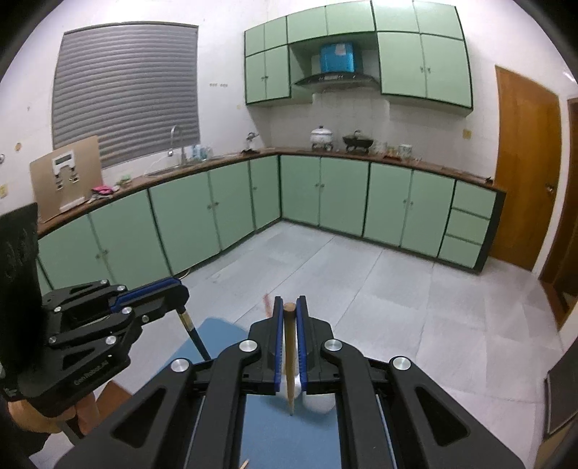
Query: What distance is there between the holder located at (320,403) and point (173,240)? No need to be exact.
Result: 146 cm
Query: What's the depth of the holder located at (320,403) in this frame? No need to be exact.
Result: 33 cm
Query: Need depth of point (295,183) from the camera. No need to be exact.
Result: 219 cm
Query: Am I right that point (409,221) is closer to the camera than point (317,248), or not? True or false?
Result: True
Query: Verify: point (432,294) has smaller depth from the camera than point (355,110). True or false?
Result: True
